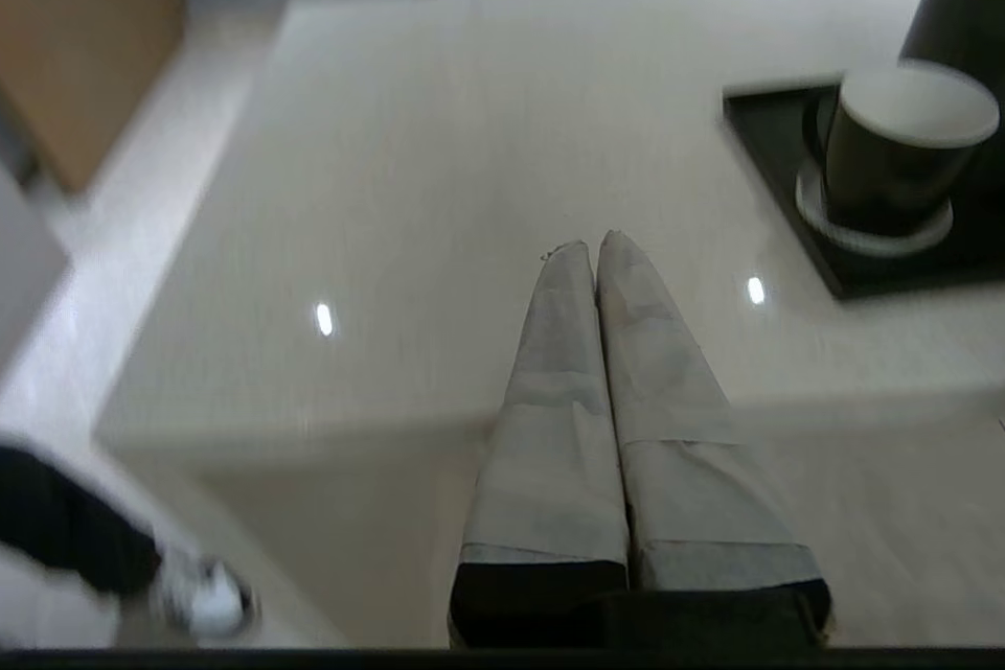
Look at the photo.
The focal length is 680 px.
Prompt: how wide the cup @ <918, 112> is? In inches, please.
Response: Looks like 3.3 in.

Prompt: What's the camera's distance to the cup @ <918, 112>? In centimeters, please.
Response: Depth: 40.6 cm.

